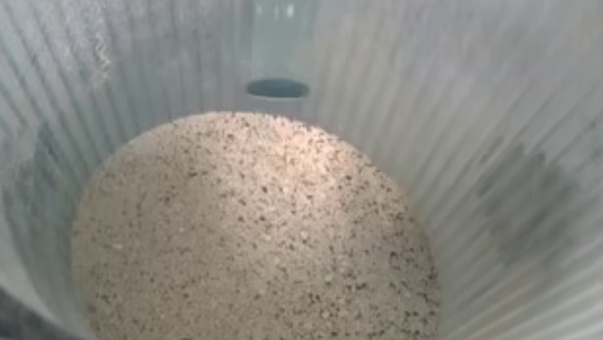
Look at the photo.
distance from camera to the surface at 110,213?
149 millimeters
The surface at 281,102 — depth?
164 millimeters
how far is it the surface at 157,321 to the surface at 281,102
64 millimeters
